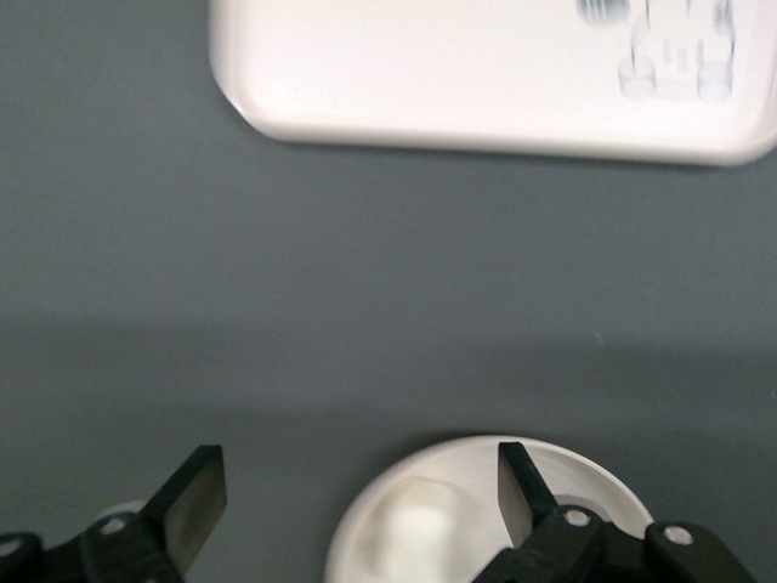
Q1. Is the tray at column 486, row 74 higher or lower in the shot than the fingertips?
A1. higher

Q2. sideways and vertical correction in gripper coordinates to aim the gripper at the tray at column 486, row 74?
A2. right: 6.1 centimetres, up: 17.4 centimetres

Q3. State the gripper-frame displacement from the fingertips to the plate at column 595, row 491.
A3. right: 13.1 centimetres, down: 6.3 centimetres, forward: 10.8 centimetres

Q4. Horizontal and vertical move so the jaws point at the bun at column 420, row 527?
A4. right: 2.8 centimetres, down: 9.2 centimetres

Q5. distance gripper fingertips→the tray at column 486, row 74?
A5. approx. 21.3 centimetres

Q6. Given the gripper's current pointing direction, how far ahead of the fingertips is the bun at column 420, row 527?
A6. approx. 11.9 centimetres

